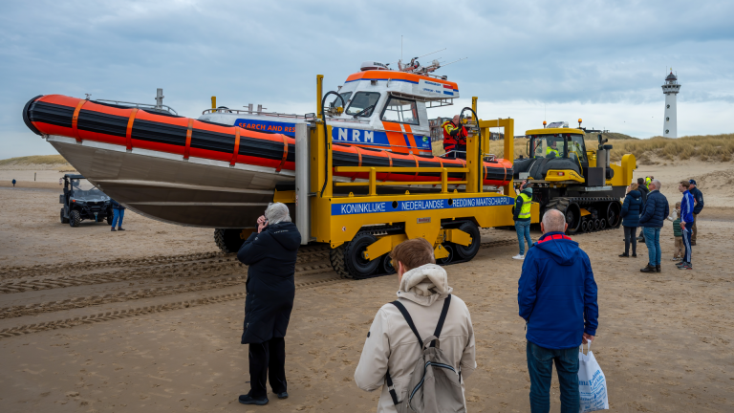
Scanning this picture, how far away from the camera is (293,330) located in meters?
5.47

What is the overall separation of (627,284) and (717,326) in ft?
6.79

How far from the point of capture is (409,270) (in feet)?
7.16

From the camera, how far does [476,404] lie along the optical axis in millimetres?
3770

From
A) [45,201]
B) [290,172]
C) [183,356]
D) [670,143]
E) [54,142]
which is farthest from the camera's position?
[670,143]

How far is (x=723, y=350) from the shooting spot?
191 inches

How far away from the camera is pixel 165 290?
7.15 meters

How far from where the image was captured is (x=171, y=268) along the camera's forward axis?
8758 millimetres

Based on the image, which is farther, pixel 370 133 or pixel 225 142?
pixel 370 133

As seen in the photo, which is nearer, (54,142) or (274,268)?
(274,268)

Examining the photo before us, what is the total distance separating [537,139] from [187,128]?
36.3ft

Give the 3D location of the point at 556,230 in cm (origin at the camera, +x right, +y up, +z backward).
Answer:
(113, -15, -304)

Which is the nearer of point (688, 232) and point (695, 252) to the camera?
point (688, 232)

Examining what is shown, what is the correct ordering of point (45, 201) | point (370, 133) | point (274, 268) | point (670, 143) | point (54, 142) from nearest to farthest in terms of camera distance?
point (274, 268)
point (54, 142)
point (370, 133)
point (45, 201)
point (670, 143)

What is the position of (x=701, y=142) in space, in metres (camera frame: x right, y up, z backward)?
(20.39, 3.87, -31.02)

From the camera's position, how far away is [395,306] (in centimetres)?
207

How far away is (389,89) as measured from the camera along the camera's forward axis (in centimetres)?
935

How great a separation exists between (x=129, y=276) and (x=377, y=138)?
15.5 ft

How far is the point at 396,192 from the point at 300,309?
358cm

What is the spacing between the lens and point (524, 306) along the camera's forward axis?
3.03m

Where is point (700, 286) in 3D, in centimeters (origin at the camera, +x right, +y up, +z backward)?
(490, -117, -750)

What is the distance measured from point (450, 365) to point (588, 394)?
4.88 ft

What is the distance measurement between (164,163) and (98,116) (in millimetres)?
936
